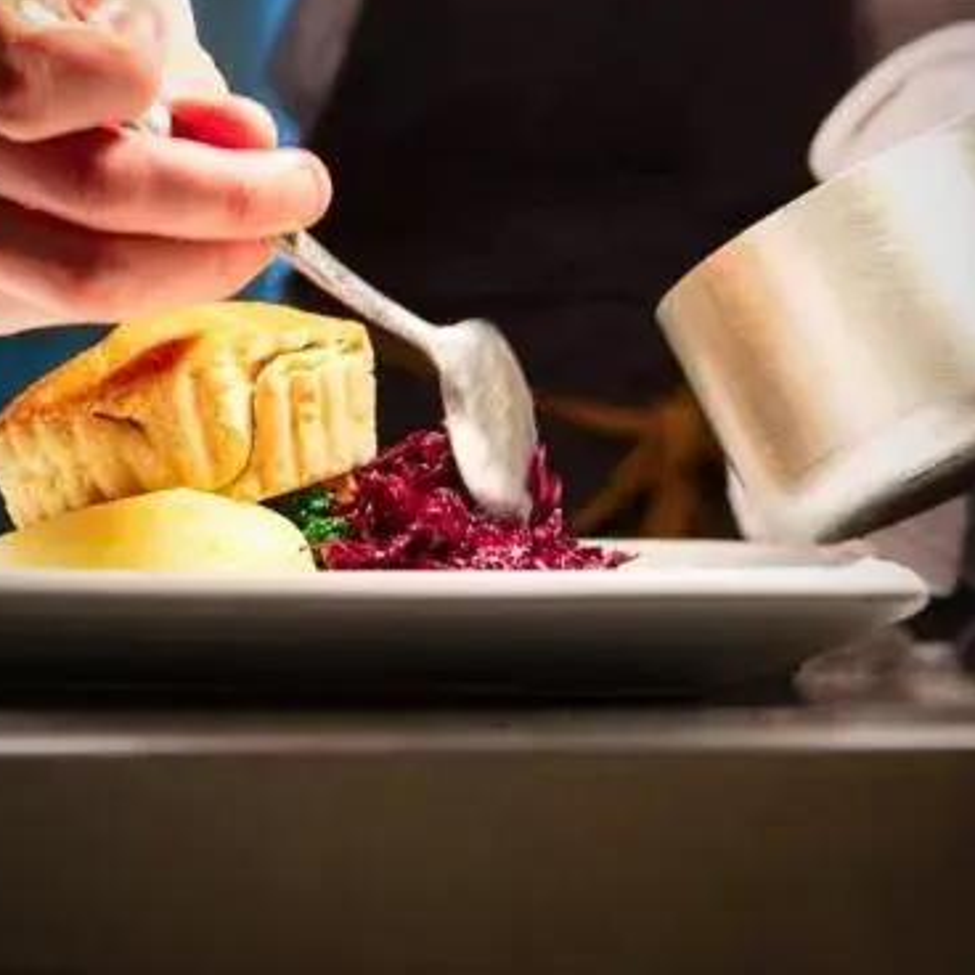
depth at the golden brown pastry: 77 cm
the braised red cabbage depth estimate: 79 cm
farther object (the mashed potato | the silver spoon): the silver spoon
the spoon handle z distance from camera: 84 cm
